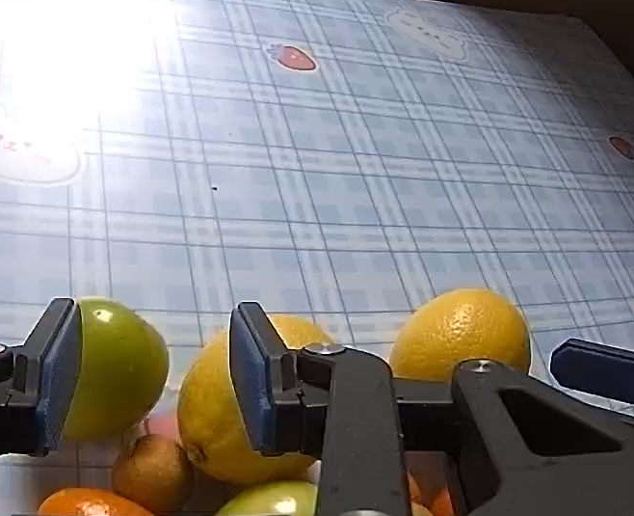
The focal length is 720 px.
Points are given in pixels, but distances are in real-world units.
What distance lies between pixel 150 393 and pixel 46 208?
0.109 meters

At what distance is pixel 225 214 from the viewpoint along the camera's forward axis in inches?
12.80

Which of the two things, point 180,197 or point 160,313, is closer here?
point 160,313

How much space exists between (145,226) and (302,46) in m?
0.186

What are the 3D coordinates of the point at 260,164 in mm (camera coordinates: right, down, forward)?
(-28, -46, 355)

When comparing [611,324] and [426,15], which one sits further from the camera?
[426,15]

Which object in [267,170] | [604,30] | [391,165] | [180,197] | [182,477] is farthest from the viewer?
[604,30]

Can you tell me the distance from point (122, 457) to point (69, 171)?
0.468ft

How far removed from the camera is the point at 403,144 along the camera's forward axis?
0.407 meters

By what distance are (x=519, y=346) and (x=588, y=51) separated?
1.419 ft

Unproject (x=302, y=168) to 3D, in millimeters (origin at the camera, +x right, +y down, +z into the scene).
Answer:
(-7, -45, 363)

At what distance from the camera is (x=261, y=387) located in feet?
0.395

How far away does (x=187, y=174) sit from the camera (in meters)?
0.331

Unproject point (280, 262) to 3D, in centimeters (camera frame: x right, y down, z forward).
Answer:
(-1.6, 0.2, 32.0)

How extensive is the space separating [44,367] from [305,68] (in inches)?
13.34

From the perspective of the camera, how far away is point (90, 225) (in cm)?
29.2

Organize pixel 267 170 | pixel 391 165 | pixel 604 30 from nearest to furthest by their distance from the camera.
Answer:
1. pixel 267 170
2. pixel 391 165
3. pixel 604 30

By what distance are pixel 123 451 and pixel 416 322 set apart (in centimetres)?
11.7

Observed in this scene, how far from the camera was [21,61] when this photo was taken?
337 millimetres

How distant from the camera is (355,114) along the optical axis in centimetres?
40.9

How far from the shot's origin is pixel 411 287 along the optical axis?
34.1 cm

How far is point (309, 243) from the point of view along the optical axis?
0.333m

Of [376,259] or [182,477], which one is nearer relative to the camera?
[182,477]
